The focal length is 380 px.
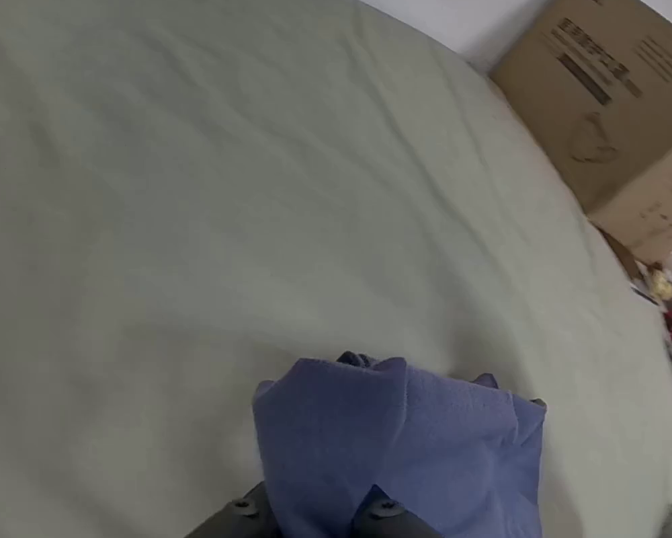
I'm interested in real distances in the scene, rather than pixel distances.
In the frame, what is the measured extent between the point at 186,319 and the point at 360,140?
0.266m

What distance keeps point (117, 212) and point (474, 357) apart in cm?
28.2

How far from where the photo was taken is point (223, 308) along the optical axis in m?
0.211

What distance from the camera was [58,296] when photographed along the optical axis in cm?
16.6

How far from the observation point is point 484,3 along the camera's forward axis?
0.864 m

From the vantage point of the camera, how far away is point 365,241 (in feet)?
0.979

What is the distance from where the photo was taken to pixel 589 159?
745 mm

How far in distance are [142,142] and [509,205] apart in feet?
1.475

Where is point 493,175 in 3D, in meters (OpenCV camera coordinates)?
(0.229, -0.140, 0.522)

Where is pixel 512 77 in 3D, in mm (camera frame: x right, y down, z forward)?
(515, -576, 969)

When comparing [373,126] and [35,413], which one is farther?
[373,126]

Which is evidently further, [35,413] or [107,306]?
[107,306]

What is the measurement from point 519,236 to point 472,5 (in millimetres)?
823

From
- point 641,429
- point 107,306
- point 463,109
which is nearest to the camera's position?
point 107,306

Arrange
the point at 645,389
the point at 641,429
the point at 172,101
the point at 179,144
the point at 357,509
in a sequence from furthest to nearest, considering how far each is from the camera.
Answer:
the point at 645,389
the point at 641,429
the point at 172,101
the point at 179,144
the point at 357,509

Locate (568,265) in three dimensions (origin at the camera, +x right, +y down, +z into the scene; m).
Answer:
(0.348, -0.015, 0.508)

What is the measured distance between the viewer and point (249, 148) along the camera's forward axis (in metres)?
0.294

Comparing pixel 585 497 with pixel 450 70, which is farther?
pixel 450 70

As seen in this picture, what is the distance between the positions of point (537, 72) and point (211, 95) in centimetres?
96.9

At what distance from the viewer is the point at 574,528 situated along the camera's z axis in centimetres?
24.9

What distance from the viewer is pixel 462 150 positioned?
506mm

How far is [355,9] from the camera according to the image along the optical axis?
2.433 feet

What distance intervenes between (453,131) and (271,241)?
15.77 inches
